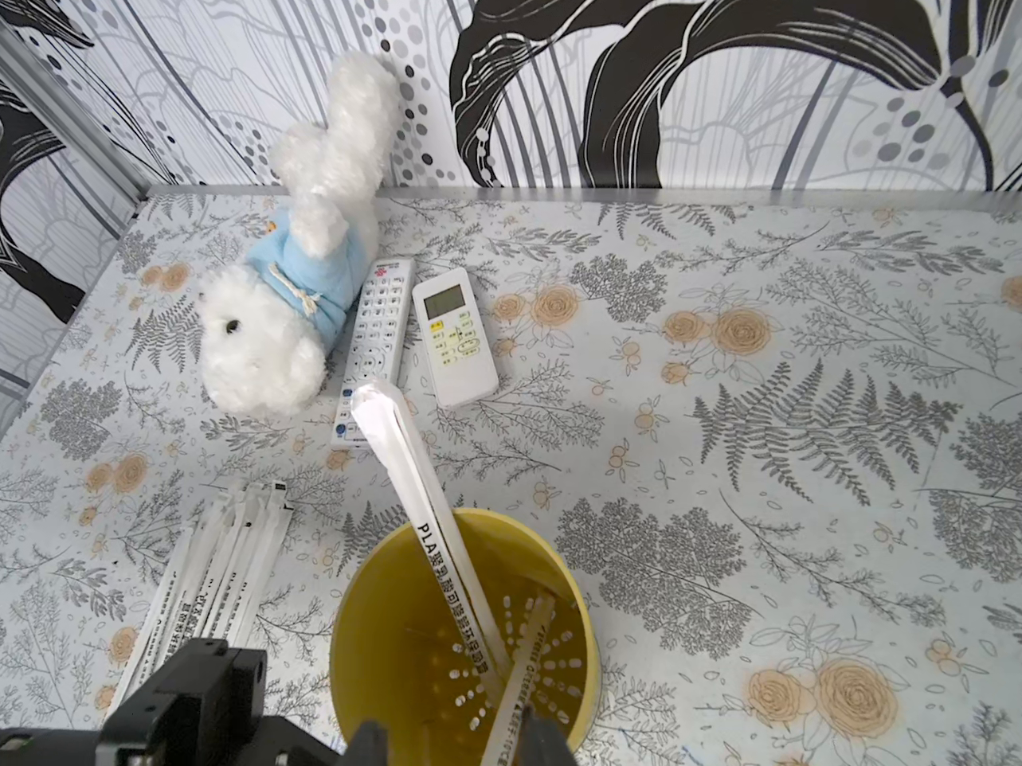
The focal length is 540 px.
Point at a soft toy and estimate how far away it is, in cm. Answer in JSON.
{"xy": [272, 306], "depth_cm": 43.6}
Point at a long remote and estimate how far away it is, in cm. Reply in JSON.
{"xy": [378, 326], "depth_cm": 48.5}
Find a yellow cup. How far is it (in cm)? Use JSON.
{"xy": [378, 664], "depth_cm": 26.6}
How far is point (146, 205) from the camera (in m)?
0.77
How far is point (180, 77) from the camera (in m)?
0.59
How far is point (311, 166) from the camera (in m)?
0.53
